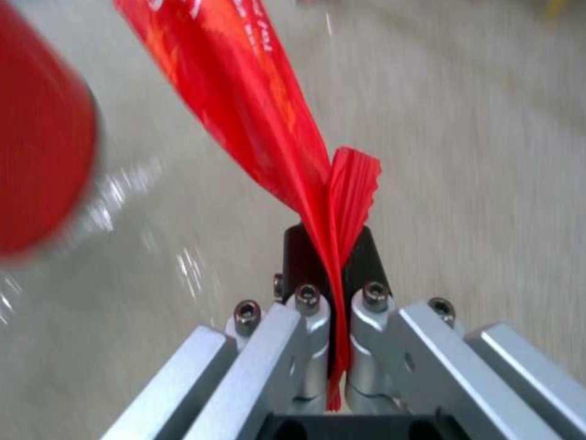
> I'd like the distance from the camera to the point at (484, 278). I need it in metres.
0.403 m
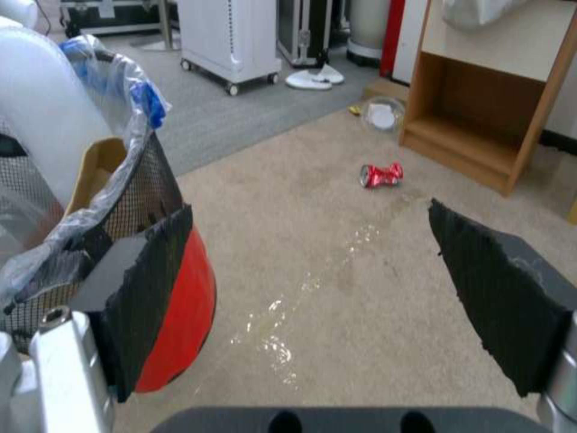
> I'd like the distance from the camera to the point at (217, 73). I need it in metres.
1.550 m
